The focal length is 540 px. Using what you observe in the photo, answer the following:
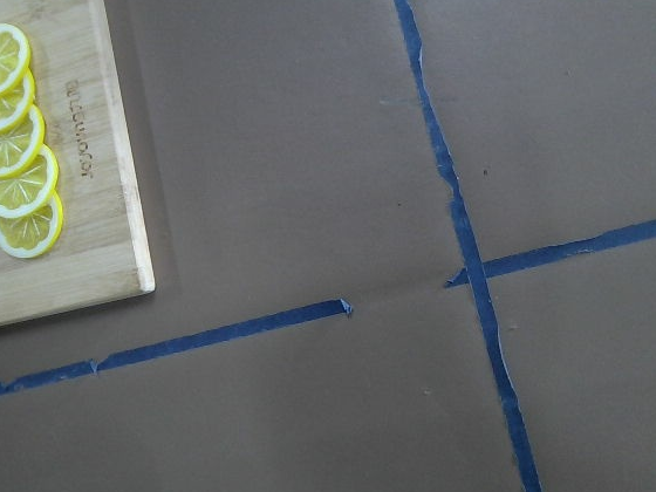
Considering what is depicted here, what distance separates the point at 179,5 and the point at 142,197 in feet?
0.450

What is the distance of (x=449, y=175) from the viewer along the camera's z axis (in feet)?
1.107

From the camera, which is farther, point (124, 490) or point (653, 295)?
point (124, 490)

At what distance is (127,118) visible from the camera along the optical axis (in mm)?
382

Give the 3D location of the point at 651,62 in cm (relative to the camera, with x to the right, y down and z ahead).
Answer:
(18.7, -10.6, 31.6)

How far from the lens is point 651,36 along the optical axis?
12.47 inches

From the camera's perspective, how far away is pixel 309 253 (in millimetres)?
354

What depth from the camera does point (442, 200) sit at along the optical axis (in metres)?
0.338

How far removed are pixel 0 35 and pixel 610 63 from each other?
407 mm

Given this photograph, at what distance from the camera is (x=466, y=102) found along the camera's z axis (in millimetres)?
336

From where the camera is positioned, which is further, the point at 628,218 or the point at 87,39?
the point at 87,39

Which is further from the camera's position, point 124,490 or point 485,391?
point 124,490

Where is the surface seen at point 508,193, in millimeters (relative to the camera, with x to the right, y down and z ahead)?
(109, -32, 330)

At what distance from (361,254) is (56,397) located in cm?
24.6

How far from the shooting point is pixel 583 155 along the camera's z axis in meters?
0.322

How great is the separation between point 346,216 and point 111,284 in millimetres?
165

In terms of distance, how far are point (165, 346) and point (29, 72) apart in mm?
216

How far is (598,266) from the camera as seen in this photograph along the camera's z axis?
0.320 m

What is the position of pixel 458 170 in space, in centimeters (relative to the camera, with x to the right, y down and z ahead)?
(8.1, -4.7, 33.6)

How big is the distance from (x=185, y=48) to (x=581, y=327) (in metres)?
0.314

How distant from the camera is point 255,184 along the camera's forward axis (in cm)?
36.2
